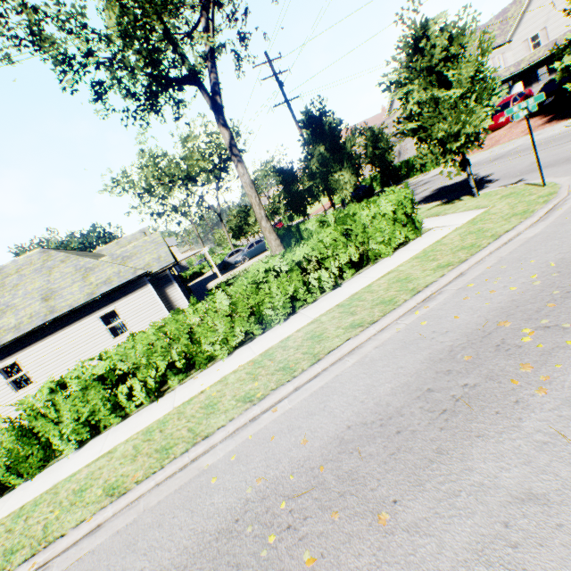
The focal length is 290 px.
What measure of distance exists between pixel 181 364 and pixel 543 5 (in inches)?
1927

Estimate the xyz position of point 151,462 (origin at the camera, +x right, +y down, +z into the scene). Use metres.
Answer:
(-2.39, 3.15, 5.09)

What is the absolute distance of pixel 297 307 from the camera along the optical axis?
8688mm

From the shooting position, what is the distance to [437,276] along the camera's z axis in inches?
254

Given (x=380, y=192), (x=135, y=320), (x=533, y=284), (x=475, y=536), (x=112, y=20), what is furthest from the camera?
(x=380, y=192)

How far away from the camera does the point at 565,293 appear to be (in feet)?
13.9

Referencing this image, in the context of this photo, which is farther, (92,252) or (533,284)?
(92,252)

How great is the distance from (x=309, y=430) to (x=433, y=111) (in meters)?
11.3

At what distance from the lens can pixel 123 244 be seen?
27.8 m

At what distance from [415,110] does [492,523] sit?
453 inches

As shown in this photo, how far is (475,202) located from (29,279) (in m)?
22.6

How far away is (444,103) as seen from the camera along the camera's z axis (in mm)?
9227

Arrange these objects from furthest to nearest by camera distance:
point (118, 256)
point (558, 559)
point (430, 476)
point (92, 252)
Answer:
point (92, 252), point (118, 256), point (430, 476), point (558, 559)

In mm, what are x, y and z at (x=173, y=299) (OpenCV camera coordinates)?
(-6563, 811, 16734)

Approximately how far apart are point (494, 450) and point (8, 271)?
23.8 m

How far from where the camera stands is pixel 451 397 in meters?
3.53

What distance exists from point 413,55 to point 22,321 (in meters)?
20.6

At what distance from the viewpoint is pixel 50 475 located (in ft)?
21.4

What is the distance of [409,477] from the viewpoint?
290 cm

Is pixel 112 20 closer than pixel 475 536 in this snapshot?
No

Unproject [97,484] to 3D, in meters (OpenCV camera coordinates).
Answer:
(-3.45, 3.66, 5.24)

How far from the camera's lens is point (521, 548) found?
6.85ft

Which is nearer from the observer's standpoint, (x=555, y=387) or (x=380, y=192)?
(x=555, y=387)
